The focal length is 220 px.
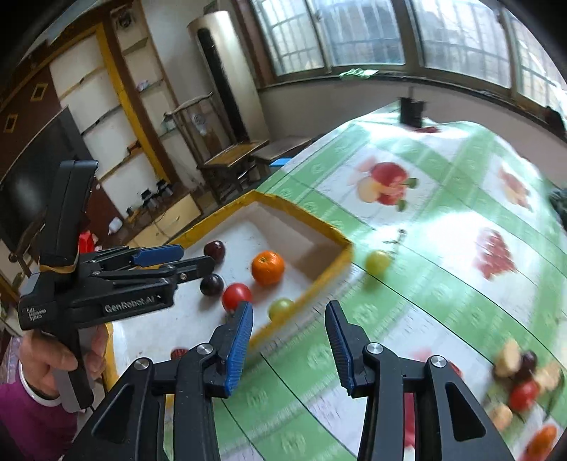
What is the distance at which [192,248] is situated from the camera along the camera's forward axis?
0.295 meters

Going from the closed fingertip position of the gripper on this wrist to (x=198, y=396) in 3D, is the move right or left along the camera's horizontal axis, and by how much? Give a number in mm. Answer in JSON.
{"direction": "left", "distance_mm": 28}

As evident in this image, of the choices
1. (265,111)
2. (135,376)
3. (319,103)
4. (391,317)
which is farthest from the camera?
(265,111)

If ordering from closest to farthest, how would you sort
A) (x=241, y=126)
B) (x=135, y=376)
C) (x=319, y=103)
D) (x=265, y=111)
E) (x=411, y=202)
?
(x=135, y=376) < (x=411, y=202) < (x=319, y=103) < (x=241, y=126) < (x=265, y=111)

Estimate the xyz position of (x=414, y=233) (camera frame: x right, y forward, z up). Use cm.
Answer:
(16.0, 23.4, 2.3)

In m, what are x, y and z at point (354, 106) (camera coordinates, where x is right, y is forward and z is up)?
(0.459, 1.151, 0.952)

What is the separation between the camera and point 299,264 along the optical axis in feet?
0.806

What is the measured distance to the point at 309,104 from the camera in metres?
1.383

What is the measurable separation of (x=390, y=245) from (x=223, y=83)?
180.3cm

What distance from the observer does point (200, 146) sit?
1.484 meters

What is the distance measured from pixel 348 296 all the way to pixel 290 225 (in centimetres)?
12.2

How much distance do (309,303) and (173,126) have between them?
1.966 meters

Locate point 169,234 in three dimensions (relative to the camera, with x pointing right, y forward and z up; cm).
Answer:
(-92.7, 158.5, 14.1)

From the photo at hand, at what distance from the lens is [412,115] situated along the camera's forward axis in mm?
319

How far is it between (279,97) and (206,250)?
5.950 ft

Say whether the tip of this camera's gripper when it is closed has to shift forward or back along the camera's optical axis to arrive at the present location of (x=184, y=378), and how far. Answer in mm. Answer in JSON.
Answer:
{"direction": "back", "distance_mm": 70}

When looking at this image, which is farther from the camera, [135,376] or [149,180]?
[149,180]

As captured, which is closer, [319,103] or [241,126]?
[319,103]

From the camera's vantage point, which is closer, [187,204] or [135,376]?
[135,376]

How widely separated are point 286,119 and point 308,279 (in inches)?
72.27

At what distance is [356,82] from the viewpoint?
39.81 inches

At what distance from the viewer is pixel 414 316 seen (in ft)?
0.566

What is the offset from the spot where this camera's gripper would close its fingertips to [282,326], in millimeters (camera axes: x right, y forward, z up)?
(-3, 47, -25)

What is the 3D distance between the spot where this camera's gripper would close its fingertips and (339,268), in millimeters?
81

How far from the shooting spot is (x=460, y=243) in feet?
0.668

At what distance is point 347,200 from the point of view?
11.33 inches

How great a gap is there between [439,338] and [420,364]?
0.122 m
